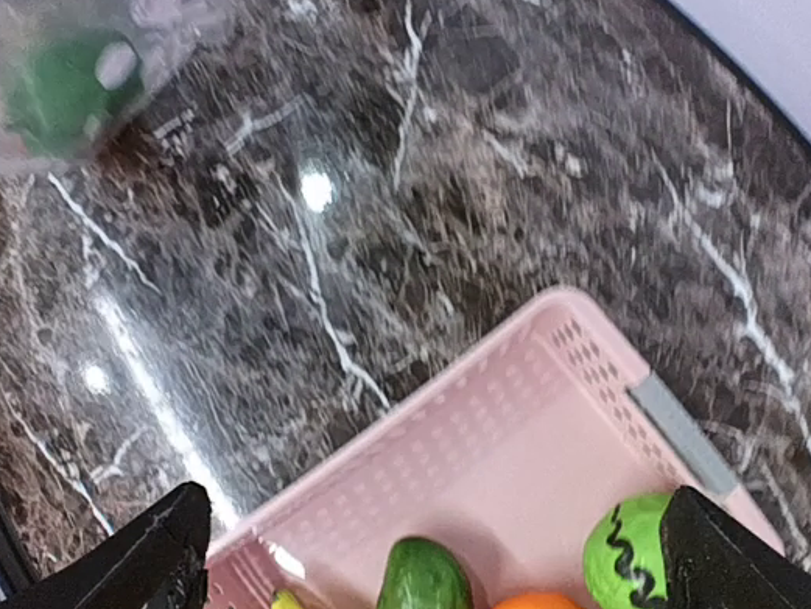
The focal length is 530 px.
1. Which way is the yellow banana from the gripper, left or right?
Relative to my fingers, the yellow banana is on my left.
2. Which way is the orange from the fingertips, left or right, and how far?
The off-center distance of the orange from the gripper centerline is 0.06 metres to the right.
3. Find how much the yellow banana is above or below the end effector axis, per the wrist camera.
The gripper-frame vertical offset from the gripper line to the yellow banana comes out to 0.21 metres down.
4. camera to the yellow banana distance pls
In this image, the depth of the yellow banana is roughly 0.25 metres.
